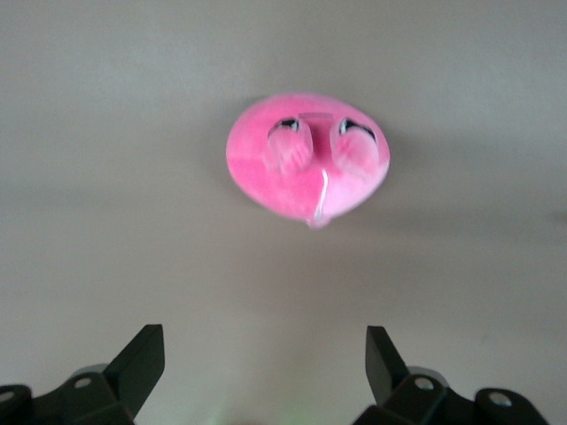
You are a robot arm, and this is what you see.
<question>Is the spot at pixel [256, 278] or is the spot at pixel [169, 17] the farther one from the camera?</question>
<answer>the spot at pixel [256, 278]</answer>
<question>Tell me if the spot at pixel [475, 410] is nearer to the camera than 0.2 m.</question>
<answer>yes</answer>
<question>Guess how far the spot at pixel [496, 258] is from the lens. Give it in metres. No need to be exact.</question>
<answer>about 0.52 m</answer>
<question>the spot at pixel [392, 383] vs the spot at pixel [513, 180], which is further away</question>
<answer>the spot at pixel [513, 180]</answer>
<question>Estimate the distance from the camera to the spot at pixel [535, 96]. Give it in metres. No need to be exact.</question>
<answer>about 0.45 m</answer>
